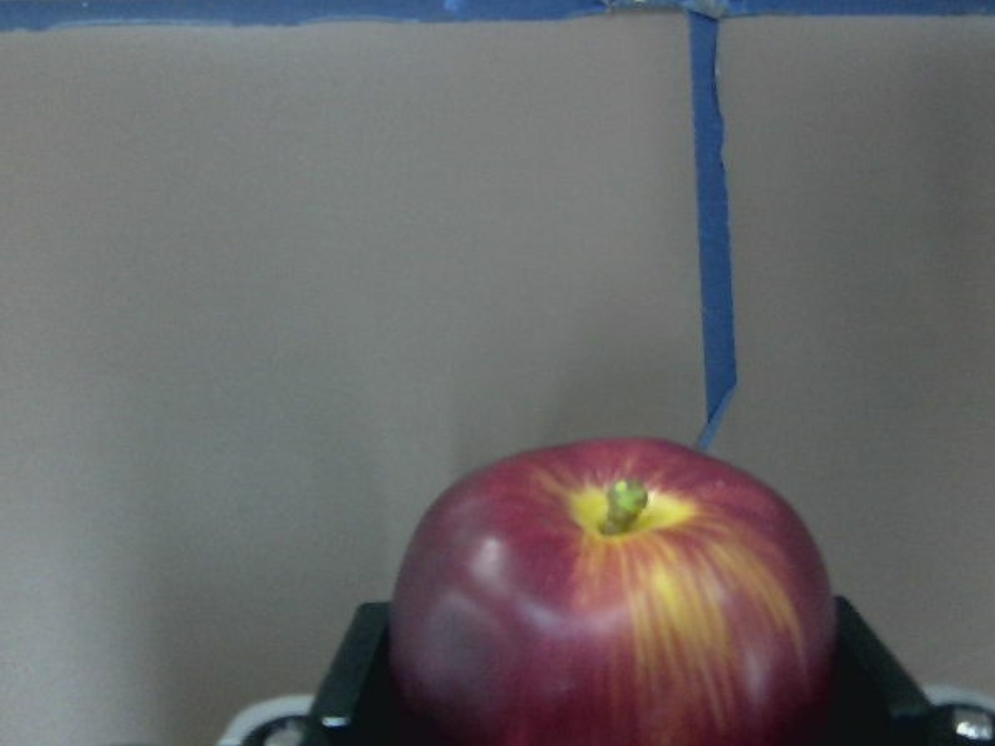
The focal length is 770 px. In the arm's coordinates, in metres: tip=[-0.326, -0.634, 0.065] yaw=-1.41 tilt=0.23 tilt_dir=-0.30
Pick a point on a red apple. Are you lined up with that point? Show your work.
Red apple: at (613, 614)
Spot straight below the gripper: (598, 626)
Offset right in the picture: about -0.002 m
Offset up in the picture: about 0.008 m
Picture right, in the arm's axes = (cos(yaw), sin(yaw)) = (cos(-1.41), sin(-1.41)) = (0.160, -0.987)
Picture up, in the arm's axes = (-sin(yaw), cos(yaw)) = (0.987, 0.160)
Move = offset right * picture right + offset up * picture up = -0.002 * (0.160, -0.987) + 0.008 * (0.987, 0.160) = (0.008, 0.003) m
New position = tip + move = (-0.326, -0.634) + (0.008, 0.003) = (-0.318, -0.631) m
Length of the move = sqrt(0.008^2 + 0.003^2) = 0.009 m
Lined up (within 0.02 m)? 0.009 < 0.02, so yes
